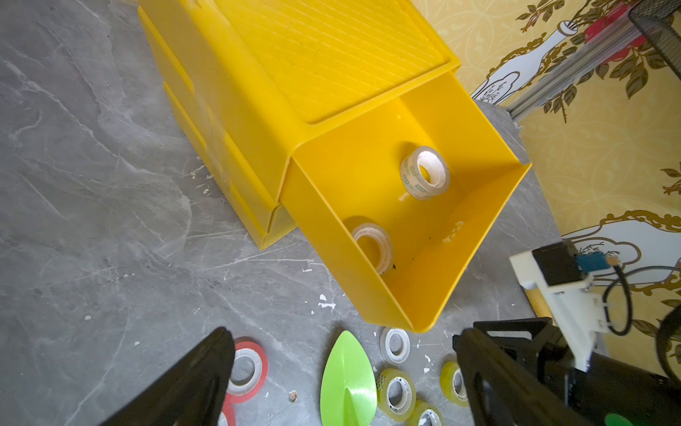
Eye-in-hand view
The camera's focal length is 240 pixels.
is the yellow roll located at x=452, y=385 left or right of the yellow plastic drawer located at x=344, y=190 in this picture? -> right
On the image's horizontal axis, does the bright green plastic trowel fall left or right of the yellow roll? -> left
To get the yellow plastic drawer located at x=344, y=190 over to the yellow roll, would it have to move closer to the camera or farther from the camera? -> farther
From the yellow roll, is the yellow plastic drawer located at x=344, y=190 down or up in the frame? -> up
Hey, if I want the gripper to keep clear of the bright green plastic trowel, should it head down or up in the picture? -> up
